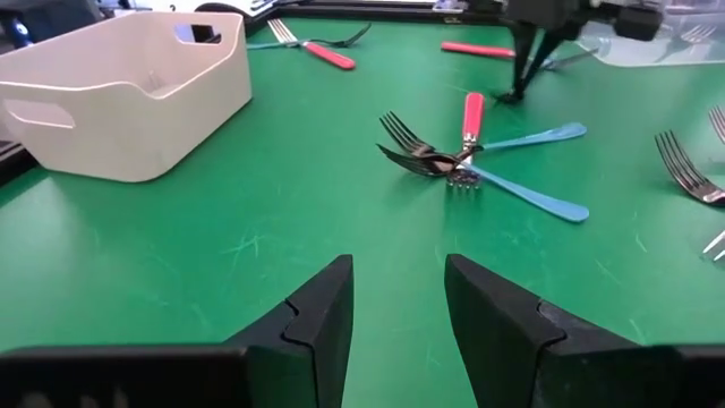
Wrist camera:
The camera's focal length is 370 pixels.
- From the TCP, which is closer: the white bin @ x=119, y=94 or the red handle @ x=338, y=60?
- I'd say the white bin.
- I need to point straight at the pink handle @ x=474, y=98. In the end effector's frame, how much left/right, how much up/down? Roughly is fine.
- Aligning the claw with the pink handle @ x=474, y=98 in the gripper frame takes 10 cm to the right and 3 cm up.
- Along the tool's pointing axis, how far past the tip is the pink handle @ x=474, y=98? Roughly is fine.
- Roughly 29 cm ahead of the tips.
